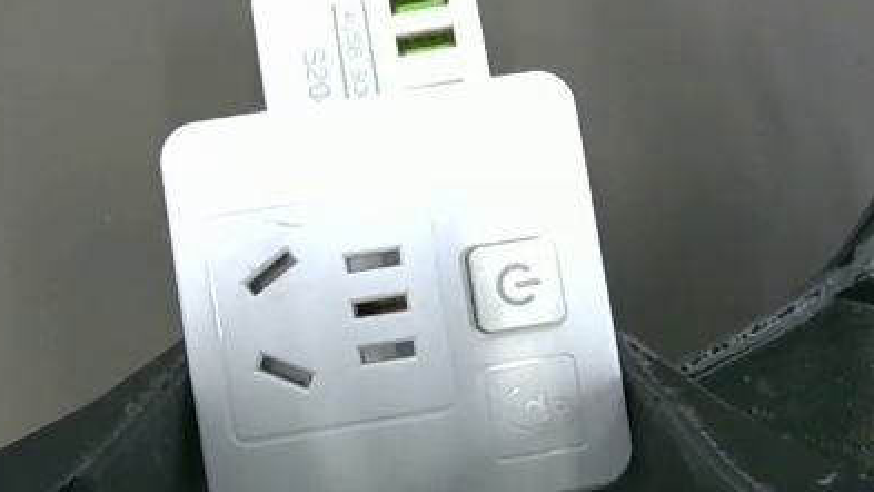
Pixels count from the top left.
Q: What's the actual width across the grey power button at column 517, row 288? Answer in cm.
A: 1.2
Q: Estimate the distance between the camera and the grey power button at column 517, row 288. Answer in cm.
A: 11.7
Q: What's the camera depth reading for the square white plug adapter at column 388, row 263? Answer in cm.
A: 11.8
